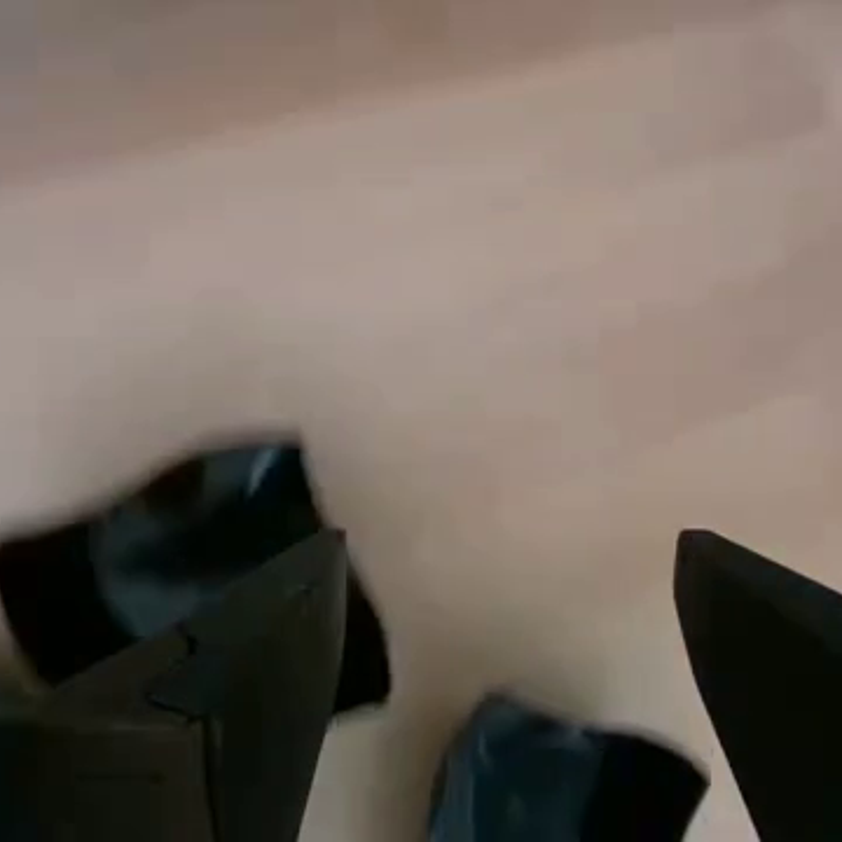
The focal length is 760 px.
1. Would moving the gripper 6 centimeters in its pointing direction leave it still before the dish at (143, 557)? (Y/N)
Y
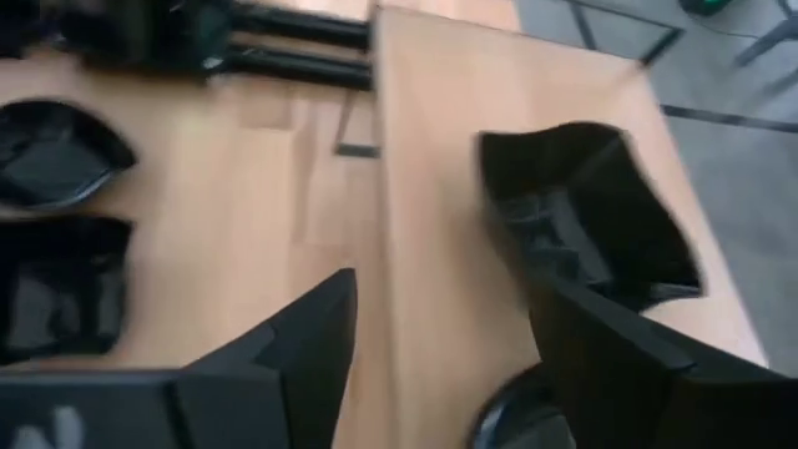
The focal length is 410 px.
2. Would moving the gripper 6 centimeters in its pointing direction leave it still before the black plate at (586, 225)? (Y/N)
Y
